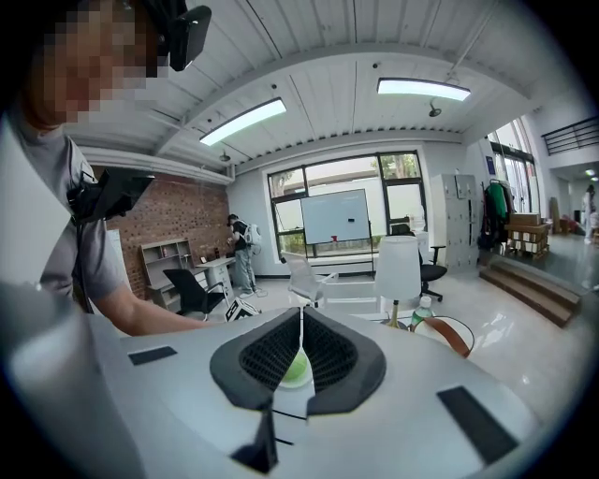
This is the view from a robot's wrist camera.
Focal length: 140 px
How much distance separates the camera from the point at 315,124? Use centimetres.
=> Estimated at 203 centimetres.
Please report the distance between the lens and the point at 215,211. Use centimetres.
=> The point at 215,211 sits about 303 centimetres away.
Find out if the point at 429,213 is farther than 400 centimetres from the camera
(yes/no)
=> no
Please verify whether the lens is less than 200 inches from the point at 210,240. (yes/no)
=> yes
